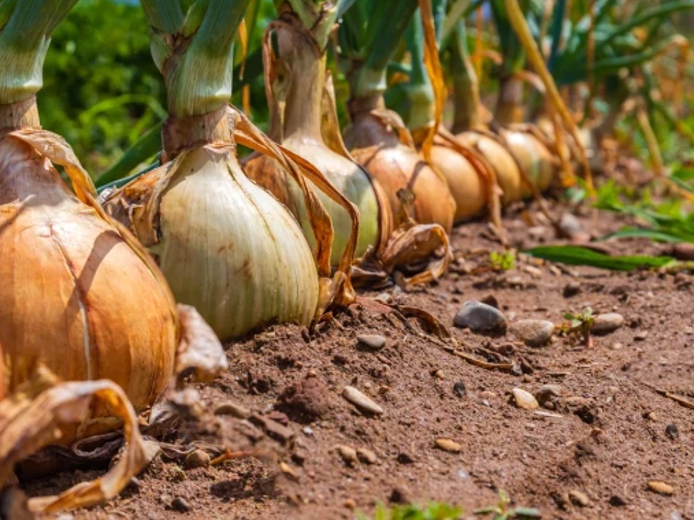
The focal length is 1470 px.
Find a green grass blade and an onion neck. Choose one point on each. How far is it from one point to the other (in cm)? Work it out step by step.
Green grass blade: at (597, 257), depth ≈ 93.1 cm
Onion neck: at (300, 82), depth ≈ 81.1 cm
Offset across the image ≈ 21.5 cm
Depth offset = 93.1 - 81.1 = 12.0 cm
Distance = sqrt(offset across the image^2 + depth offset^2) = sqrt(21.5^2 + 12.0^2) = 24.6 cm
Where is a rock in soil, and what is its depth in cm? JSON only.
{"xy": [481, 319], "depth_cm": 78.4}
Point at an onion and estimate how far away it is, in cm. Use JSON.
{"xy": [54, 262], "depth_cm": 59.3}
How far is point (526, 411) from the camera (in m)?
0.67
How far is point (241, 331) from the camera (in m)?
0.66
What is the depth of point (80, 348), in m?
0.58
